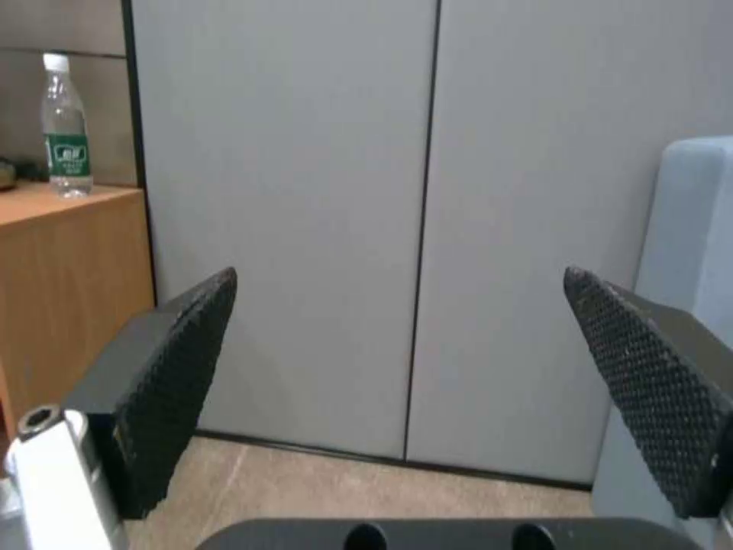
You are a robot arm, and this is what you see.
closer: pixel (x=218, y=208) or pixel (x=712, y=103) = pixel (x=712, y=103)
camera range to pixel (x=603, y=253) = 60.4 cm
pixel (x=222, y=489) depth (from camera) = 68.9 cm
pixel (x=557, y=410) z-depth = 70.7 cm
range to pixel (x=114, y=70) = 67.3 cm
